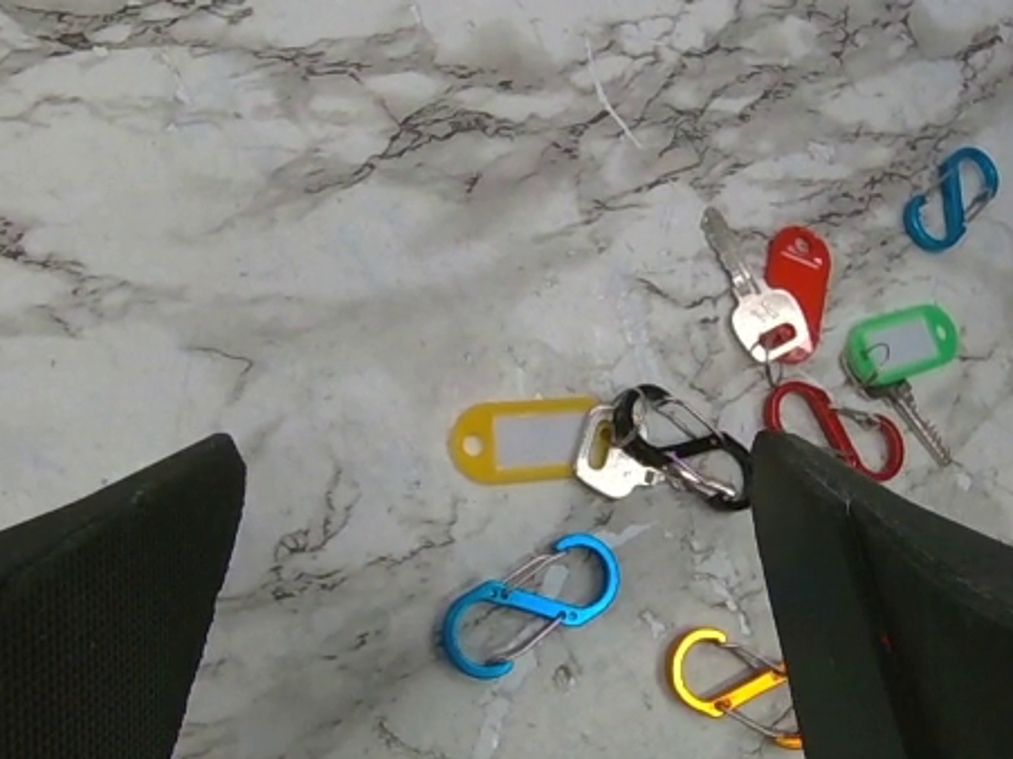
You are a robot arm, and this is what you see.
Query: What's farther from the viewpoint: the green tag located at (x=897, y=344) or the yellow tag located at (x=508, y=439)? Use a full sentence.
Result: Looking at the green tag located at (x=897, y=344) and the yellow tag located at (x=508, y=439), the one further back is the green tag.
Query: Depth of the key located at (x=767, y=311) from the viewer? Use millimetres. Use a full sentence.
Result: Relative to the camera, the key located at (x=767, y=311) sits at a depth of 281 millimetres.
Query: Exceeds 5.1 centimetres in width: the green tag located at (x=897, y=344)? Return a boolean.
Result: False
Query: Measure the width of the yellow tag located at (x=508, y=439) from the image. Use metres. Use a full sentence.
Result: A grasp on the yellow tag located at (x=508, y=439) requires a jaw opening of about 0.022 metres.
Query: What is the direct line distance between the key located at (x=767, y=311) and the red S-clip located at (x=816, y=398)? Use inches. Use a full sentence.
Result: The red S-clip located at (x=816, y=398) lies at a distance from the key located at (x=767, y=311) of about 1.2 inches.
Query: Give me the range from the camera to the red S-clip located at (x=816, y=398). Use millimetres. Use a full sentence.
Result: From the viewpoint of this photo, the red S-clip located at (x=816, y=398) is 278 millimetres away.
